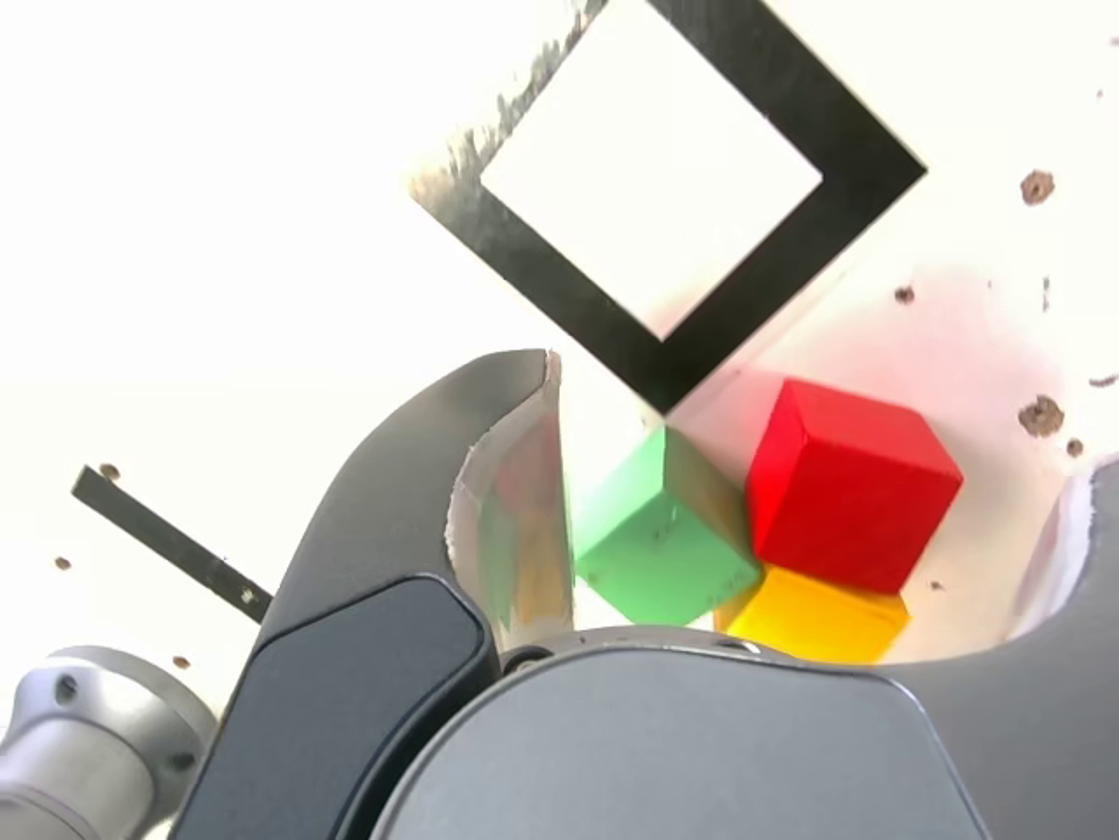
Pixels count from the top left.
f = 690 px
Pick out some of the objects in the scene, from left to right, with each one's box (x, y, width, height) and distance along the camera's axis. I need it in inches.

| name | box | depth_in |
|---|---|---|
| green cube | [573, 429, 188, 196] | 7.4 |
| yellow cube | [715, 565, 194, 100] | 7.5 |
| red cube | [747, 380, 215, 213] | 6.8 |

